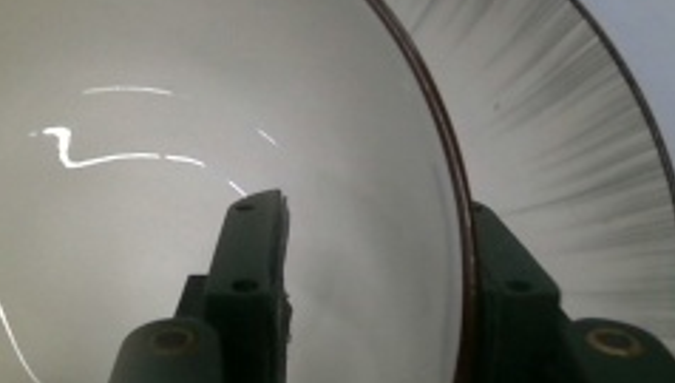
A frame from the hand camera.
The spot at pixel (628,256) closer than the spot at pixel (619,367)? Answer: no
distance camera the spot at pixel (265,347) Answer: 69 millimetres
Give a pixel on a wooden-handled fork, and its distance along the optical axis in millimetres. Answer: This photo doesn't show any wooden-handled fork.
